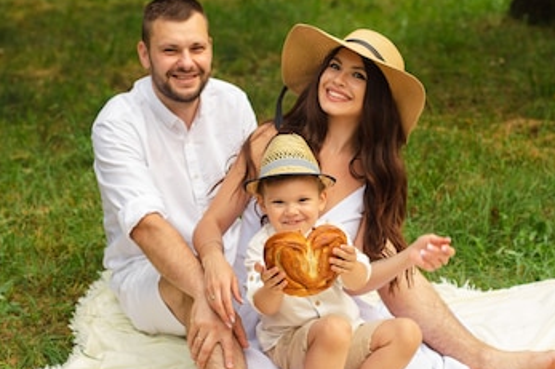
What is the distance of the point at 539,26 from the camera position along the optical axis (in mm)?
10011

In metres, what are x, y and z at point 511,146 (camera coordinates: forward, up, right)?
(7.39, 0.25, 1.50)

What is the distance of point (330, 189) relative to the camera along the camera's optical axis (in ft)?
14.9

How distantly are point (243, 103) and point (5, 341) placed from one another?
1.52 metres

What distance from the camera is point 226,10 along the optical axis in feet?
38.4

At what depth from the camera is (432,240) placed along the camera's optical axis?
395 centimetres

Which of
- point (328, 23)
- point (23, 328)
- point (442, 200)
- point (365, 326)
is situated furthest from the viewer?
point (328, 23)

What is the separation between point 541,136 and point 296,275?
4.13 metres

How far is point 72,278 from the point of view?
5.79 metres

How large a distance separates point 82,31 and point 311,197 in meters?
7.30

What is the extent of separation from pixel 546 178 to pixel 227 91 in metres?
2.47

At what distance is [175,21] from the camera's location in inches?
186

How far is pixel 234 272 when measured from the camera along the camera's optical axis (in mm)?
4598

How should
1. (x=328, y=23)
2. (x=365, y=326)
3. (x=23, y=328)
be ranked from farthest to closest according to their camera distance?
1. (x=328, y=23)
2. (x=23, y=328)
3. (x=365, y=326)

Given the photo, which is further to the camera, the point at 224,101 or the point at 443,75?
the point at 443,75

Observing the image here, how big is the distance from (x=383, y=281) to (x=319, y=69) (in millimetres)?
942

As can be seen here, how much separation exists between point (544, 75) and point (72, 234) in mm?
4175

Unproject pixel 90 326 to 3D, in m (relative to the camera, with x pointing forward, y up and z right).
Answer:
(5.13, -0.63, -0.83)

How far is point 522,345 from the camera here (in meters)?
5.02

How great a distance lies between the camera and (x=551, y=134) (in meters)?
7.68

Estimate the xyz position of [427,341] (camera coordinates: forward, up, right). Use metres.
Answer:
(4.82, -0.66, 0.63)

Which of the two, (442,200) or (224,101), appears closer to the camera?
(224,101)
